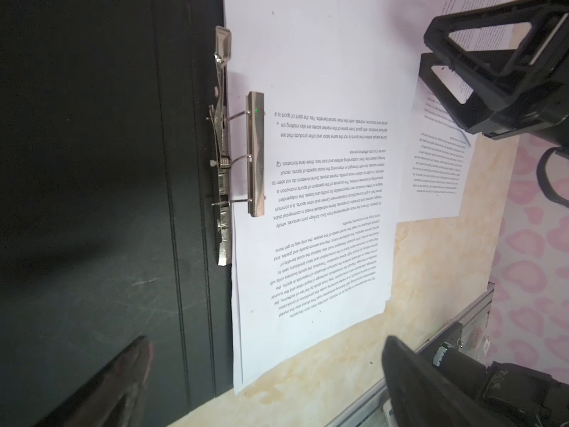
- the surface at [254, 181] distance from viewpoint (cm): 14
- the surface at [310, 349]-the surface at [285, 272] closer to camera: surface at [285, 272]
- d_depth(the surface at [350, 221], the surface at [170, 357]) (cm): 9
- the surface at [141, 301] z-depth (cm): 13
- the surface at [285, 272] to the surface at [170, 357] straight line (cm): 10
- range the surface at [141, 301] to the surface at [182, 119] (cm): 10
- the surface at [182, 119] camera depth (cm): 13
